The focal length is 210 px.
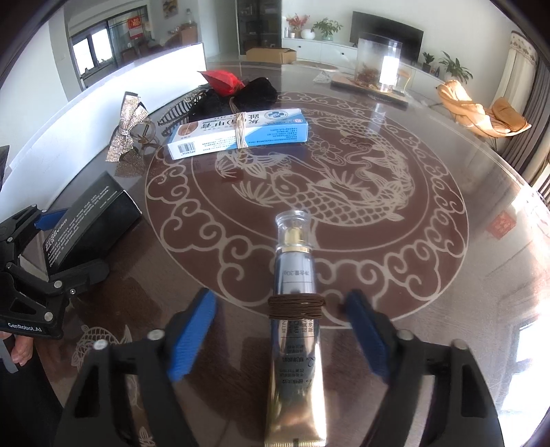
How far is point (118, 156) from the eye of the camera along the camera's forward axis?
0.196 meters

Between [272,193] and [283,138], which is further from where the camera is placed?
[283,138]

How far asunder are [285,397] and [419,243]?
0.466 ft

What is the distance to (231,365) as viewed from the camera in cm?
10.0

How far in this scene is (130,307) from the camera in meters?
0.114

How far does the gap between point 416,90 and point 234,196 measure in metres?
2.701

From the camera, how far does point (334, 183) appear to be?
0.172m

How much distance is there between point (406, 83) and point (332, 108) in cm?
243.1

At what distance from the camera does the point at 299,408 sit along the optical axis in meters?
0.075

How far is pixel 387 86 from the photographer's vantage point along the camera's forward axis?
28.8 cm

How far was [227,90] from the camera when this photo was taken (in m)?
0.188

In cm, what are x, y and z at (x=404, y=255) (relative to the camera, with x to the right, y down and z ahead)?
(9.1, 1.4, 13.5)

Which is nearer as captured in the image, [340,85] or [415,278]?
[415,278]

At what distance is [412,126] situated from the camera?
248 mm

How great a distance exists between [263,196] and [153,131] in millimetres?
221

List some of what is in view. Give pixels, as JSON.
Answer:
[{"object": "brown band", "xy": [296, 306]}]

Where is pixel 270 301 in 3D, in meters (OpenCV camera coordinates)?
(-0.004, 0.032, 0.101)

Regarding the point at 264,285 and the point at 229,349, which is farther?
the point at 264,285
